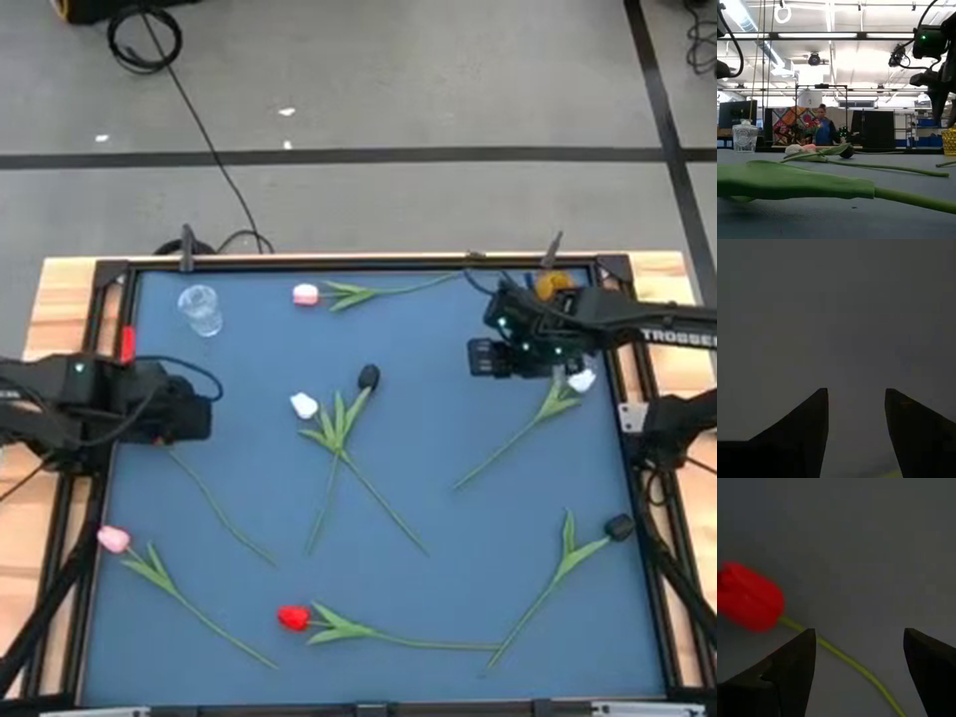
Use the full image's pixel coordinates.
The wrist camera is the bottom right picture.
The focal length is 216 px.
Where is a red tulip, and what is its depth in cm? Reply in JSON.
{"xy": [746, 597], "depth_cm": 11.9}
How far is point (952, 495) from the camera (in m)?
0.177
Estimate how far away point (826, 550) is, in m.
0.163
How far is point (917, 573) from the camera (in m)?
0.184
